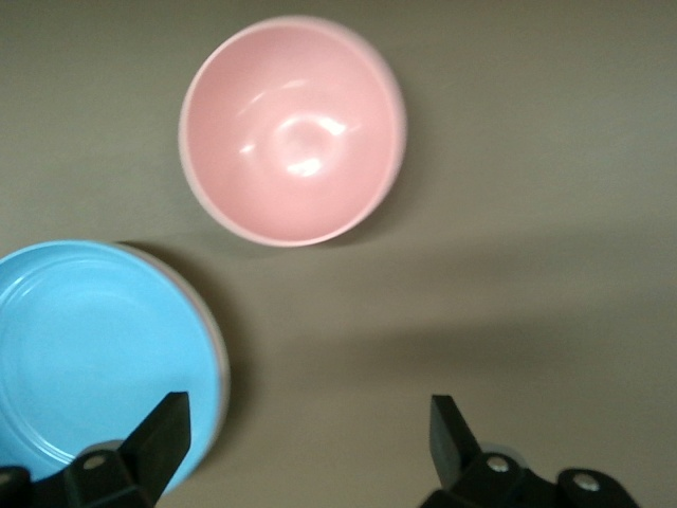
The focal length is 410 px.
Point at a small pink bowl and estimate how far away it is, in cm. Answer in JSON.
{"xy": [292, 128], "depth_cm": 29.2}
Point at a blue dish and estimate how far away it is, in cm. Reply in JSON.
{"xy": [95, 360], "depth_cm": 31.4}
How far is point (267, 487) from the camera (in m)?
0.33
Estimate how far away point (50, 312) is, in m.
0.31
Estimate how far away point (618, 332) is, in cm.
29.5
